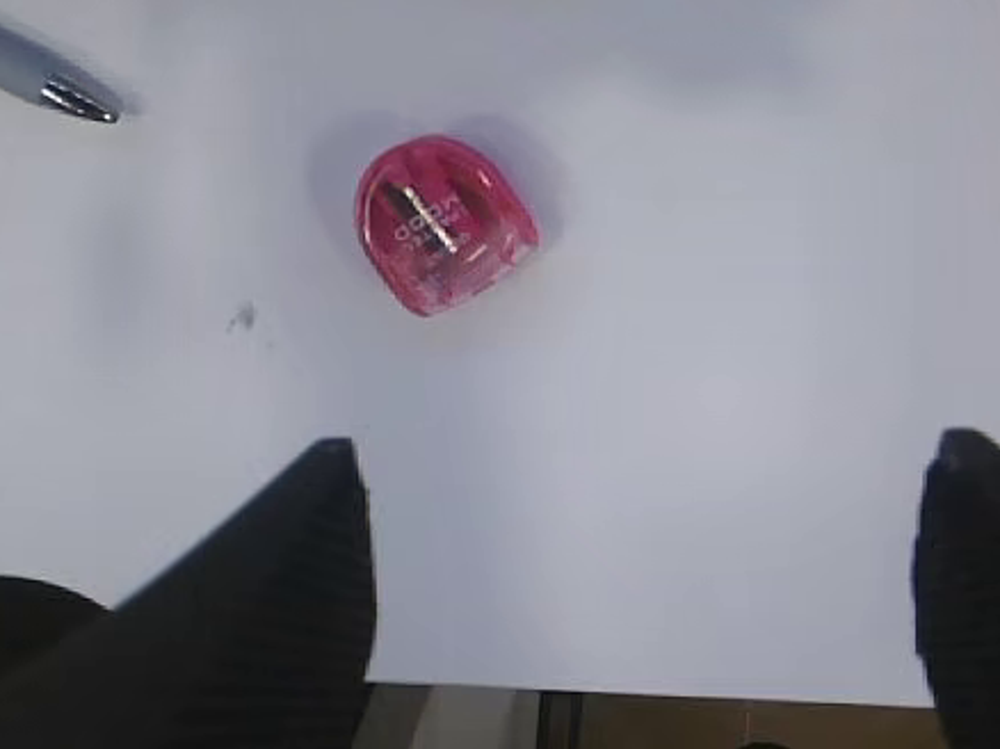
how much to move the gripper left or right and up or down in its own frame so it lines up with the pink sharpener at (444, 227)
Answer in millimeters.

left by 43 mm, down by 36 mm

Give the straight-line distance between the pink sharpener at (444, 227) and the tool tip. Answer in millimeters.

155 mm

